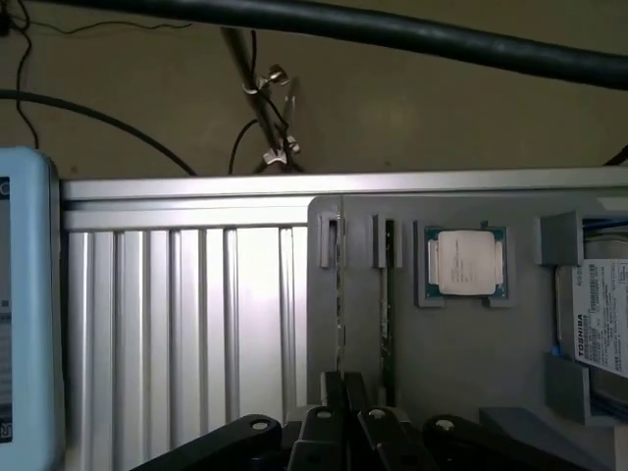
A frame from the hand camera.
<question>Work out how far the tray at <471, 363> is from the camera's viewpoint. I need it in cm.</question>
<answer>26.0 cm</answer>
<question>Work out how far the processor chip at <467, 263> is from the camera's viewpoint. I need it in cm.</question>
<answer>25.2 cm</answer>
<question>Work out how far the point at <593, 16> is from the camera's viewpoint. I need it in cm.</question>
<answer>116.5 cm</answer>
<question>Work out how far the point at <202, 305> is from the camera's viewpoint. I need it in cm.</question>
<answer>27.4 cm</answer>
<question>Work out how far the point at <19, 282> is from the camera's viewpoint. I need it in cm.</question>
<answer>23.7 cm</answer>
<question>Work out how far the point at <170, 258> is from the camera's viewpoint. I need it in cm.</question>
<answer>27.6 cm</answer>
